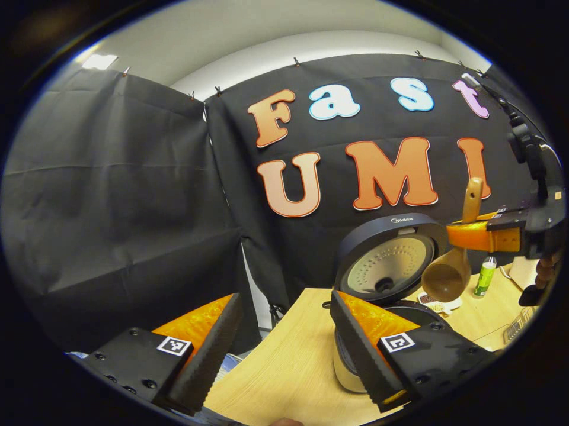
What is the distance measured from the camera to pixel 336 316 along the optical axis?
120 millimetres

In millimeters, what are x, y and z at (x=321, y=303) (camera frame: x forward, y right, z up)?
(668, 150, -412)

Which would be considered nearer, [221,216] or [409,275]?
[409,275]

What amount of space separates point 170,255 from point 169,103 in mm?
886

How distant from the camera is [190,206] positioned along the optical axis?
30.71 inches

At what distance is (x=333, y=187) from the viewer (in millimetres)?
776

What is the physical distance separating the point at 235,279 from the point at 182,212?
1.652 ft

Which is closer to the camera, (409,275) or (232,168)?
(409,275)

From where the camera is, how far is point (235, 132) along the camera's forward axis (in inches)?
39.10

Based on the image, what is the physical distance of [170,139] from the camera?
72.4cm

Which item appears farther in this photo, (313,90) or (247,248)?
(247,248)

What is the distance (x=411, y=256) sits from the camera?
0.956 ft

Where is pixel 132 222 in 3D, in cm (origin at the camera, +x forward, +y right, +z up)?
(49.2, -51.6, -3.5)

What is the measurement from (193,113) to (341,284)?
4.068ft

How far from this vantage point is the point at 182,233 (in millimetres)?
701

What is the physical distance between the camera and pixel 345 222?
77.6 centimetres

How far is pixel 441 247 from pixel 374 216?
46.2 centimetres

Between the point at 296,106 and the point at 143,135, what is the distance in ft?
2.379

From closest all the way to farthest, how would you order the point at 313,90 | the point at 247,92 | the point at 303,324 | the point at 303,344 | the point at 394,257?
the point at 394,257 → the point at 303,344 → the point at 303,324 → the point at 313,90 → the point at 247,92

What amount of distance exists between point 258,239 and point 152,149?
763 millimetres

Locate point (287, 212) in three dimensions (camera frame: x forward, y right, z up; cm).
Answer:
(90.8, 1.6, 0.5)

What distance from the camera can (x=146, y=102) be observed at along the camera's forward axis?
56.4 centimetres

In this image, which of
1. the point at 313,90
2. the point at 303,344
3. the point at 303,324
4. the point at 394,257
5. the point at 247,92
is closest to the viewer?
the point at 394,257
